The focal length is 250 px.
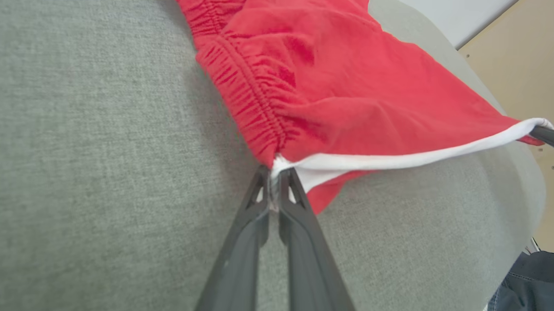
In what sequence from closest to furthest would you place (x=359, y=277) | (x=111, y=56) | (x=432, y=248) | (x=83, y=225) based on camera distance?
(x=83, y=225)
(x=111, y=56)
(x=359, y=277)
(x=432, y=248)

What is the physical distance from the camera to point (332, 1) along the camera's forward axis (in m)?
0.217

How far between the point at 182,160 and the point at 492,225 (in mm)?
283

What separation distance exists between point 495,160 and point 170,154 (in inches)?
14.27

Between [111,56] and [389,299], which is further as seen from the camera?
[389,299]

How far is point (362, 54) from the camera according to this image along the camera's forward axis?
0.699ft

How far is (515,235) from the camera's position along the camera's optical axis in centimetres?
26.2

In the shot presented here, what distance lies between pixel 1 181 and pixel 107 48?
6.9 cm

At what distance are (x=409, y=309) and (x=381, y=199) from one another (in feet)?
0.210

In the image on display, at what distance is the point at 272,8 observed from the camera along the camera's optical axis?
141 millimetres

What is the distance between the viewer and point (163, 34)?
13.0 centimetres

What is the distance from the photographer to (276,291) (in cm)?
10.7

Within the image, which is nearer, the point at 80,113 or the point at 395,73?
the point at 80,113

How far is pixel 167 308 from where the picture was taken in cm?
8.6

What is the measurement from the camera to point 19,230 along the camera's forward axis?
0.242 feet

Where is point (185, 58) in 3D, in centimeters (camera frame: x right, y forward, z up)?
(-4.9, 12.9, 5.1)

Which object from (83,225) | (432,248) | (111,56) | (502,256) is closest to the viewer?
(83,225)

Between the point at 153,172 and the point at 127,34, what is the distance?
74 millimetres

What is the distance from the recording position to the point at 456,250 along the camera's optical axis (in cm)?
19.0

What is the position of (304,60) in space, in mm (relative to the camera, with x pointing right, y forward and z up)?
(17, 156, 60)

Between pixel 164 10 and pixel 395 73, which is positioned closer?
pixel 164 10

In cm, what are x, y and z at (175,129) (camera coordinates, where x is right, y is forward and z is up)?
(-4.5, 11.1, 1.2)

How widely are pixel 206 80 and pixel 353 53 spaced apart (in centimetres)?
13.2
